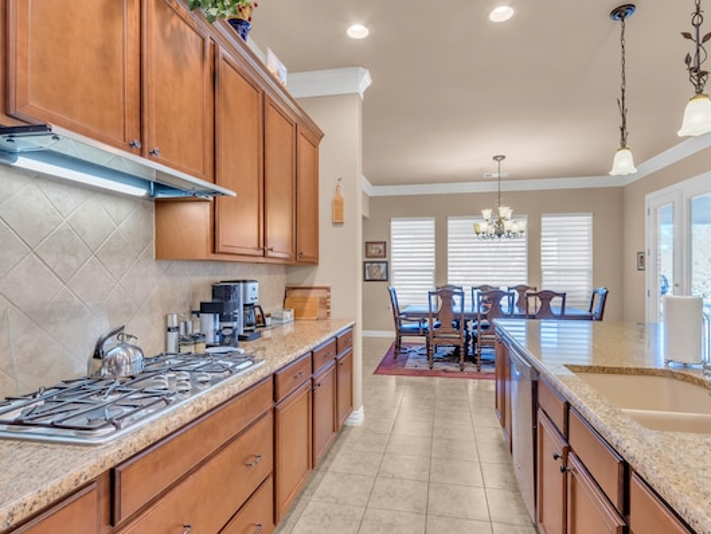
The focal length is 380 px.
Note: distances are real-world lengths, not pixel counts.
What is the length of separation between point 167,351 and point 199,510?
89cm

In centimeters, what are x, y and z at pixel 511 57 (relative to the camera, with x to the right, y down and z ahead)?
(122, -164, 298)

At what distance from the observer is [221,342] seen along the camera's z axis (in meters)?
2.10

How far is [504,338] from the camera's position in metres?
2.55

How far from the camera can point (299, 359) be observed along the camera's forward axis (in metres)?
2.05

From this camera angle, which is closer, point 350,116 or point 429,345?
point 350,116

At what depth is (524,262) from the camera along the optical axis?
276 inches

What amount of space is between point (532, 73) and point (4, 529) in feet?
12.8

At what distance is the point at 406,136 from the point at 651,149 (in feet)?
11.6

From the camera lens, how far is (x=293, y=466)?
6.55ft

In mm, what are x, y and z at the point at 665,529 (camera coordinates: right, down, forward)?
(625, 527, 737)

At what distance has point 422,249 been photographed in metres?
7.44

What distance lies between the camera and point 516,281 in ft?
23.0

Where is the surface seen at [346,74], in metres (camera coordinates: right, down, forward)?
(-0.07, -1.62, 3.27)

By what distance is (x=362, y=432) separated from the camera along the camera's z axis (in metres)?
3.12

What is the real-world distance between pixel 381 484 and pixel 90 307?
186 cm

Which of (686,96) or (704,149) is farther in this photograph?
(704,149)

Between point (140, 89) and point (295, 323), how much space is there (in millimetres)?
1967

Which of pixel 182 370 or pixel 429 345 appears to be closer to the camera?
pixel 182 370

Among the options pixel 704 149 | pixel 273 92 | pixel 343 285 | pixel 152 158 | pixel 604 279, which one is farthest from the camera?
pixel 604 279

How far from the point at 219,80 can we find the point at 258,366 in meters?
1.39

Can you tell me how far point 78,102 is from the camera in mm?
1199

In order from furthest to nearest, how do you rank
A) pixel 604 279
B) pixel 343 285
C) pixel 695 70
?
1. pixel 604 279
2. pixel 343 285
3. pixel 695 70
